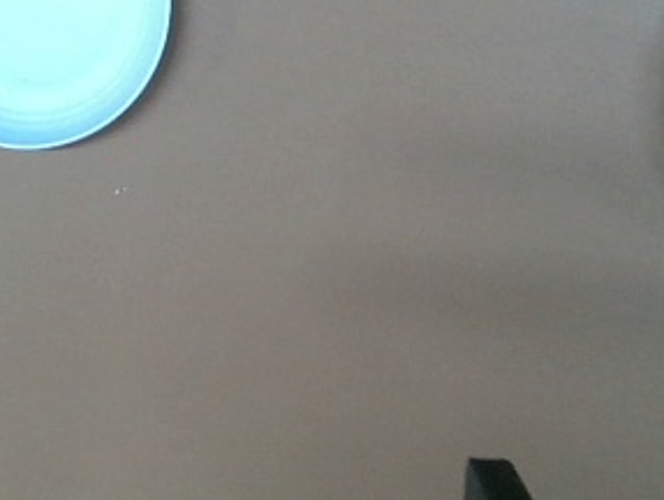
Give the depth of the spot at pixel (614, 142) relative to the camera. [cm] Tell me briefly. 63.8 cm or so.
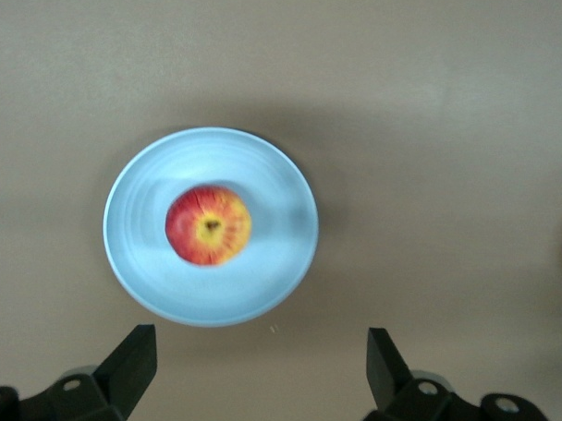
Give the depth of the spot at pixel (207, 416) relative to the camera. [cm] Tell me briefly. 43.3 cm or so.
